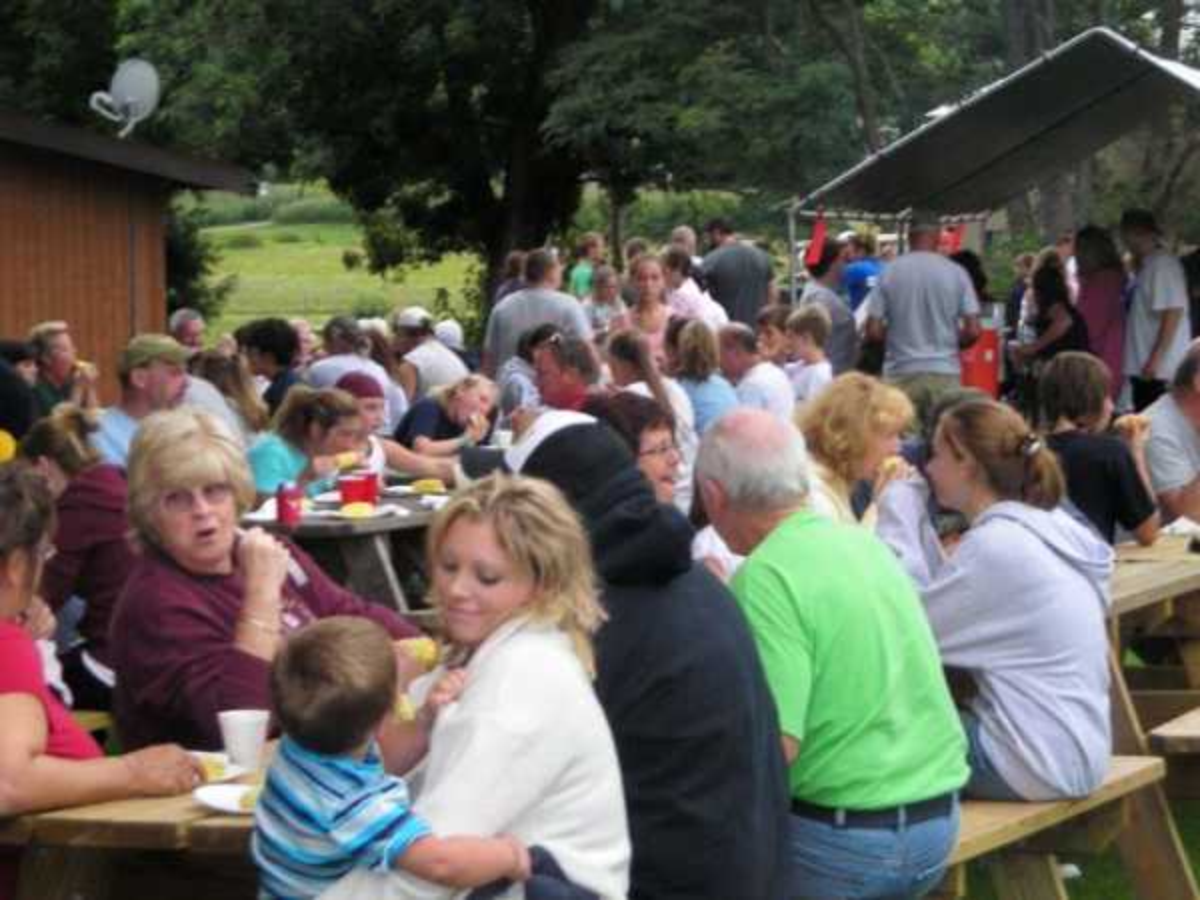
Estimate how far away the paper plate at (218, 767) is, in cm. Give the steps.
Edge pixels: (190, 750), (246, 771)
Real size ≈ 12.0 cm
Size in pixels = √((246 − 190)² + (771 − 750)²) = 60 px
Focal length ≈ 2550 px
Distance = focal length × real size / size in pixels = 2550 × 12.0 / 60 = 510.0 cm
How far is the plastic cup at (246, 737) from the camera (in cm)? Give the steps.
Edge pixels: (246, 709), (246, 772)
Real size ≈ 12.5 cm
Size in pixels = 772 − 709 = 63 px
Distance = focal length × real size / size in pixels = 2550 × 12.5 / 63 = 506.0 cm
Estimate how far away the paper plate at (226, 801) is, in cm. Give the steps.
Edge pixels: (192, 794), (256, 800)
Real size ≈ 12.2 cm
Size in pixels = √((256 − 192)² + (800 − 794)²) = 64 px
Distance = focal length × real size / size in pixels = 2550 × 12.2 / 64 = 486.1 cm
